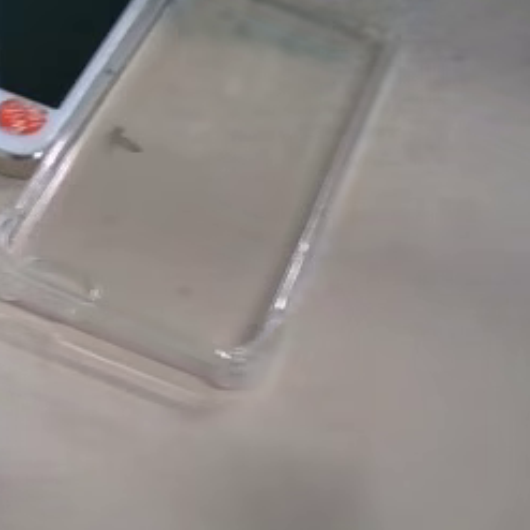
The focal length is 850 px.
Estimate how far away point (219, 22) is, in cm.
20.2
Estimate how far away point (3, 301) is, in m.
0.154
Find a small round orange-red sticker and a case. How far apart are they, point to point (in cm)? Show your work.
Small round orange-red sticker: pixel (16, 116), depth ≈ 17.4 cm
Case: pixel (164, 234), depth ≈ 16.7 cm
Gap across the image ≈ 4.0 cm
Depth gap = 17.4 − 16.7 = 0.7 cm
Straight-line distance = √(gap across the image² + depth gap²) = √(4.0² + 0.7²) = 4.1 cm
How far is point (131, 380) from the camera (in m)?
0.149
